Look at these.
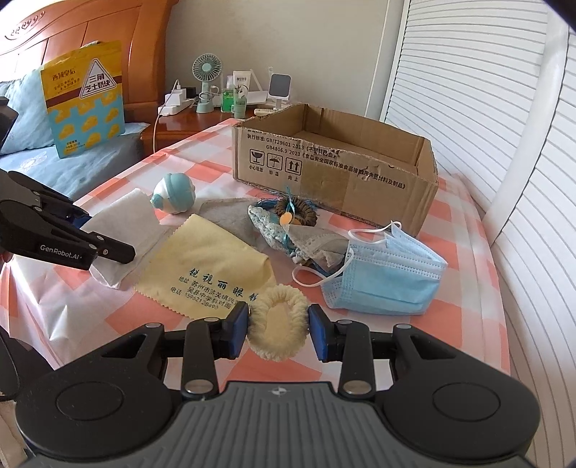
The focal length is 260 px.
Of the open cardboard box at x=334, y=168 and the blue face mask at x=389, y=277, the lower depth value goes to the blue face mask.
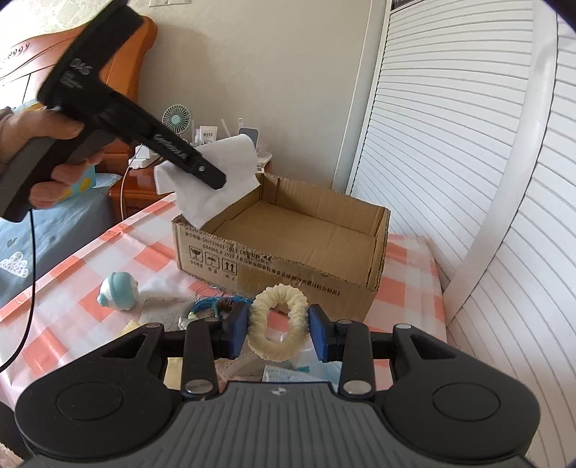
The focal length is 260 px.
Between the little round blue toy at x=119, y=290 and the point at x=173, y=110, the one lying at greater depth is the point at x=173, y=110.
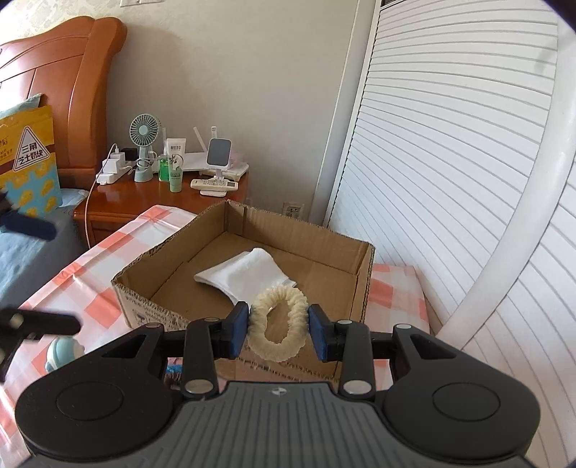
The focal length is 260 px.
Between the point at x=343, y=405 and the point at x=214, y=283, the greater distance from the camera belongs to the point at x=214, y=283.
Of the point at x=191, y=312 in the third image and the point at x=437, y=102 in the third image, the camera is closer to the point at x=191, y=312 in the third image.
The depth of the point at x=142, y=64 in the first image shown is 66.8 cm.
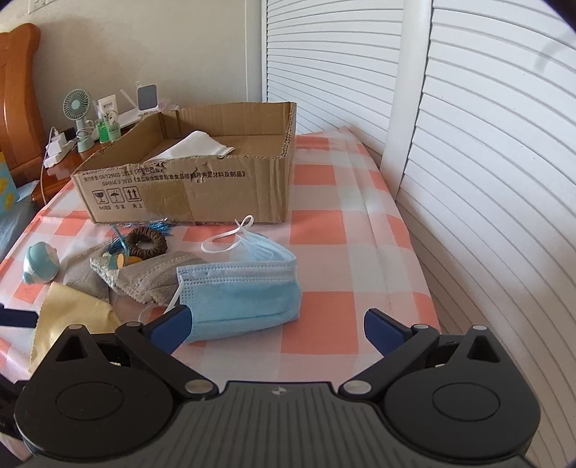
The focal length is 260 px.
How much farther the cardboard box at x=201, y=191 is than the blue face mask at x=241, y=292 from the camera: 7.1 cm.
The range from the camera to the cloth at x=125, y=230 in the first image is 22.6 cm.
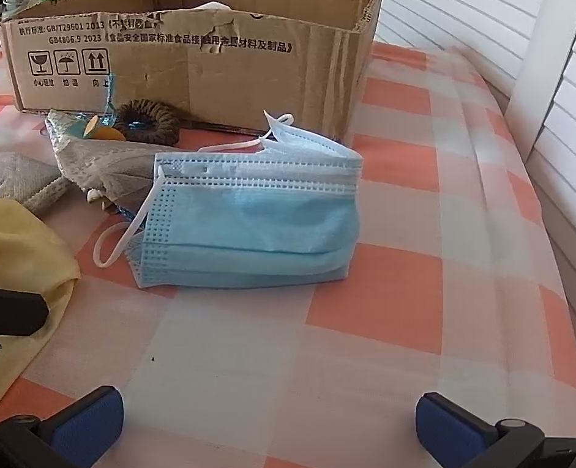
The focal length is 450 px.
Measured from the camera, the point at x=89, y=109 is 29.4 cm away.
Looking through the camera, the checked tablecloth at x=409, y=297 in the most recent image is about 19.2 cm away.
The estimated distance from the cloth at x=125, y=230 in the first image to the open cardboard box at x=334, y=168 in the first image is 22.6 cm.
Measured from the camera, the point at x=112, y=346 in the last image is 16.3 cm away.
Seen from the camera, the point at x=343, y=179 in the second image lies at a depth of 108.5 cm.
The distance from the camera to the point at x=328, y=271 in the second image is 37.6 cm.
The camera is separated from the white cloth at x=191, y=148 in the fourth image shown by 35.6 cm.
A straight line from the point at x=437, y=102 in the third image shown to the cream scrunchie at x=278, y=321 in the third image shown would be 49.6 cm long.
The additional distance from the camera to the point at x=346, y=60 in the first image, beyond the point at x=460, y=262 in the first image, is 57.1 cm.
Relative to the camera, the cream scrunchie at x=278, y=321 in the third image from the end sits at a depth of 31.8 cm.
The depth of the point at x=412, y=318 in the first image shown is 21.1 cm.
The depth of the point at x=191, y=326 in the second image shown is 8.8 cm.
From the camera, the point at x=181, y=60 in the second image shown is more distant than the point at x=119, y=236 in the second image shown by 40.0 cm.
